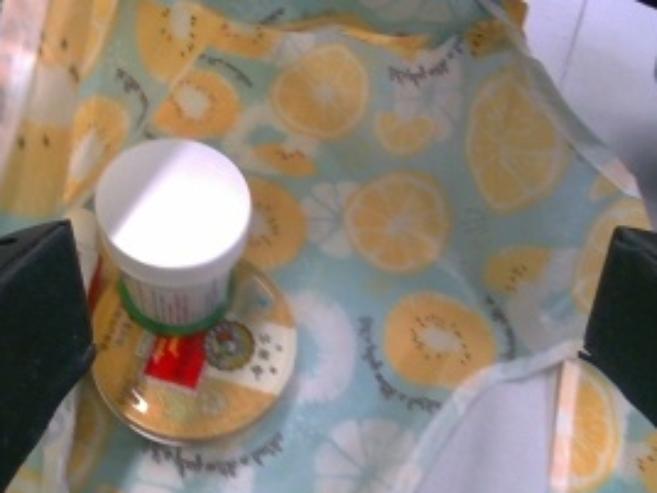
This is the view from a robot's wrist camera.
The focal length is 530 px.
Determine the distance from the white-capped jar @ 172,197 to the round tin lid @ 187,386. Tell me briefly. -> 6.4 centimeters
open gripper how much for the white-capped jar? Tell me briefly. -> About 3.6 centimeters, judging by the image.
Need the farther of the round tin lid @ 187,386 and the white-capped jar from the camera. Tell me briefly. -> The round tin lid, by depth.
